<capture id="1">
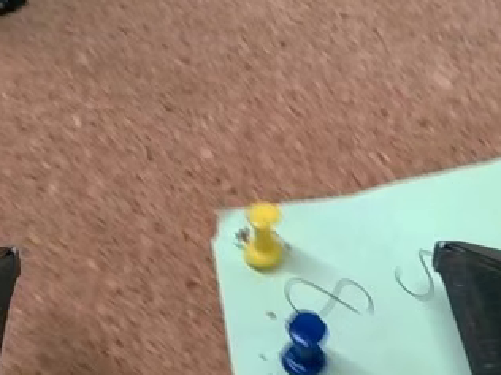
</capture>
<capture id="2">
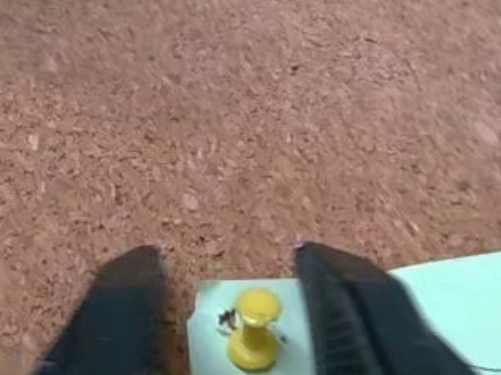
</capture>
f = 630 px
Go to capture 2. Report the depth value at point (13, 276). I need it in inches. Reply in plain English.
Point (13, 276) sits about 4.1 inches away.

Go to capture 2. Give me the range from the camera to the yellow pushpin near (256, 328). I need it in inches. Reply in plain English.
3.7 inches or so.

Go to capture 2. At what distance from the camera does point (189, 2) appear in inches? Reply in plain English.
Somewhere near 6.4 inches.

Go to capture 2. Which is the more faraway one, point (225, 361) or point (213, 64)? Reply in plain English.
That would be point (213, 64).

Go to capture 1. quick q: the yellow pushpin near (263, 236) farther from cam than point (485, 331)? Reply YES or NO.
YES

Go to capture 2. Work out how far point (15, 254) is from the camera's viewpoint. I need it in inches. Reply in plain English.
Roughly 4.2 inches.

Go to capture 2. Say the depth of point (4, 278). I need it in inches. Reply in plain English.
Estimated at 4.0 inches.

